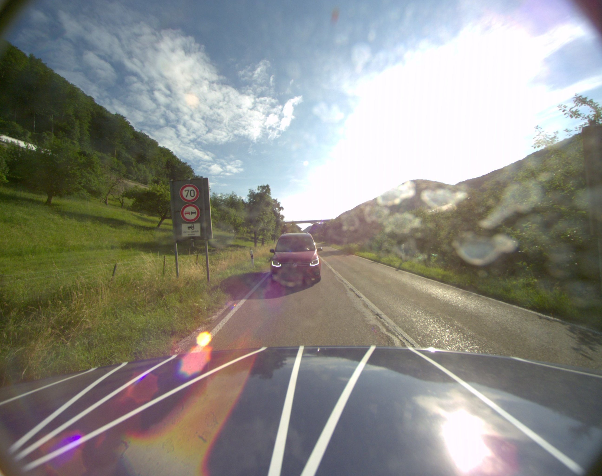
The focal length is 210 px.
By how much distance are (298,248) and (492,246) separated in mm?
7669

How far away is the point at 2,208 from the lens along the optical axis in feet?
54.8

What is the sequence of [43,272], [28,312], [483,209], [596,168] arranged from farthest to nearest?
[483,209] > [43,272] > [28,312] > [596,168]

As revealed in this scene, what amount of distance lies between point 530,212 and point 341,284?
7.63m

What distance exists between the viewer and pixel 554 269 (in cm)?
529

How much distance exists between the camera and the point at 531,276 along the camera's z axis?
5.36 metres

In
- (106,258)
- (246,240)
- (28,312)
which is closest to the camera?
(28,312)

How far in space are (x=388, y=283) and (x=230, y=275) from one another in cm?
591

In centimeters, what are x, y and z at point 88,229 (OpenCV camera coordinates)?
(-1851, -94, 1829)

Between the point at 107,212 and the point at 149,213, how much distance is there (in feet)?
30.5

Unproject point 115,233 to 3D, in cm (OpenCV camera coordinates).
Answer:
(-1752, -60, 1986)

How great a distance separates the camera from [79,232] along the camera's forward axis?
1680cm

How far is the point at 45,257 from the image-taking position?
11198mm

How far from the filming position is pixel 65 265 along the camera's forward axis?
10.8m

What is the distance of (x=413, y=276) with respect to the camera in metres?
8.58

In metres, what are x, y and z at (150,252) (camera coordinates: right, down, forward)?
(-12.42, 0.99, 17.32)

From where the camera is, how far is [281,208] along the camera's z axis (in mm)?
46599

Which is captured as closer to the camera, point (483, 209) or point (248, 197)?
point (483, 209)

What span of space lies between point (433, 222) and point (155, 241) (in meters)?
23.9

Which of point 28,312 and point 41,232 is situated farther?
point 41,232

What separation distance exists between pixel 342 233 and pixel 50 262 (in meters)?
41.7

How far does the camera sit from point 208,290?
20.3 ft

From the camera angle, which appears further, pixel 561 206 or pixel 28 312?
pixel 561 206
